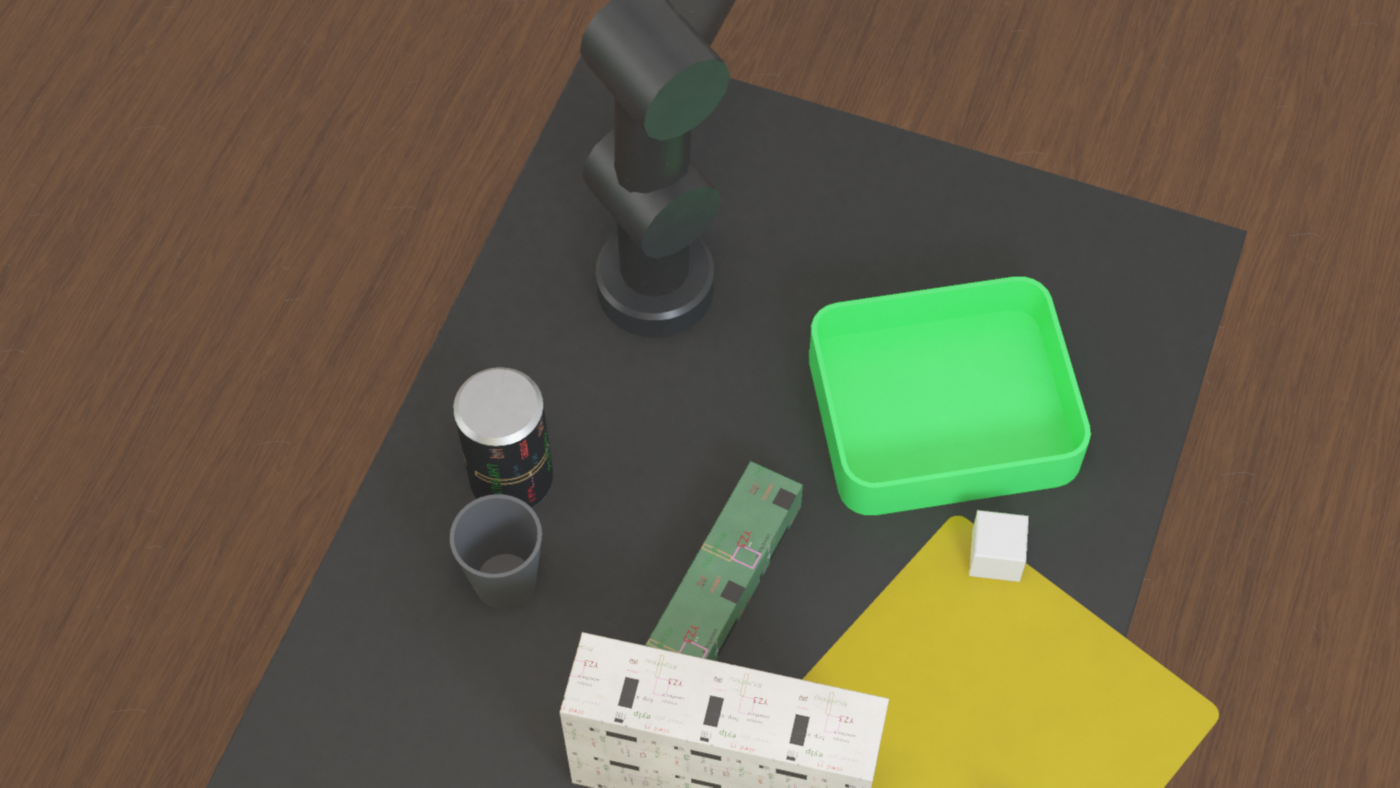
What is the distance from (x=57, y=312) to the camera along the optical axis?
2.556 meters

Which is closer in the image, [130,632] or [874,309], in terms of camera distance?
[874,309]

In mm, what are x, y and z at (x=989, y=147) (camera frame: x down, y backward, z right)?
(-317, -2671, 372)

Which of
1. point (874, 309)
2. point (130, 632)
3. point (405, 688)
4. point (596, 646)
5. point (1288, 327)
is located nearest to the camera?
point (596, 646)

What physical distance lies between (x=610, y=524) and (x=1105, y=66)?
54.10 inches

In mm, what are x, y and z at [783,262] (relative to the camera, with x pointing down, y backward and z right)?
(-110, -1739, 70)

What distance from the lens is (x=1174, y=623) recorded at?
2.346 metres

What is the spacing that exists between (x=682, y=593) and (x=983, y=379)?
1.045 feet

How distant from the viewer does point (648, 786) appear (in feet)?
4.868

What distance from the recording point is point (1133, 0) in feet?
9.151

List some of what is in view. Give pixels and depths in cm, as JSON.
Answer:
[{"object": "can", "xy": [504, 435], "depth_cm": 152.1}]

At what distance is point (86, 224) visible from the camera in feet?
8.595

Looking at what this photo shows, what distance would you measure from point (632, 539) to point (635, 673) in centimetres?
22.4

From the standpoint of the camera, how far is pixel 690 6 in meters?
1.482

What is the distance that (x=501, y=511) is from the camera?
1557 mm

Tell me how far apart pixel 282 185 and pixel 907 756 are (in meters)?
1.417

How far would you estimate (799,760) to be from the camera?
137.3cm

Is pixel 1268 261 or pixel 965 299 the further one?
pixel 1268 261
